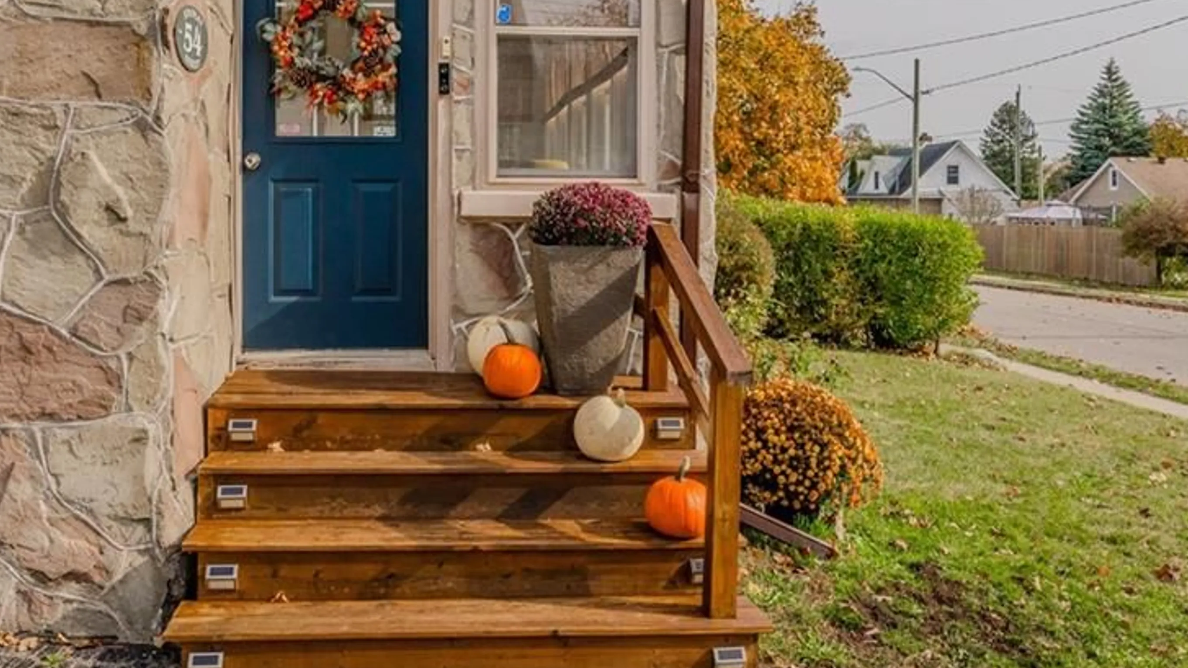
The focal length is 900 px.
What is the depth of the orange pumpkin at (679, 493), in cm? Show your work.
Endpoints: (681, 457), (681, 541)
Physical size ≈ 28.8 cm
Size in pixels = 541 − 457 = 84 px
Depth = focal length × physical size / size in pixels = 900 × 28.8 / 84 = 308.6 cm
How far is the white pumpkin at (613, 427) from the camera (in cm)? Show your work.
Endpoints: (571, 428), (645, 428)
Physical size ≈ 27.5 cm
Size in pixels = 645 − 571 = 74 px
Depth = focal length × physical size / size in pixels = 900 × 27.5 / 74 = 334.5 cm
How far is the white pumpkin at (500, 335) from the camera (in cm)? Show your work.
Endpoints: (465, 344), (539, 344)
Physical size ≈ 31.4 cm
Size in pixels = 539 − 465 = 74 px
Depth = focal length × physical size / size in pixels = 900 × 31.4 / 74 = 381.9 cm
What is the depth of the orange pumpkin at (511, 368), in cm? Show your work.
Endpoints: (479, 371), (543, 371)
Physical size ≈ 25.2 cm
Size in pixels = 543 − 479 = 64 px
Depth = focal length × physical size / size in pixels = 900 × 25.2 / 64 = 354.4 cm
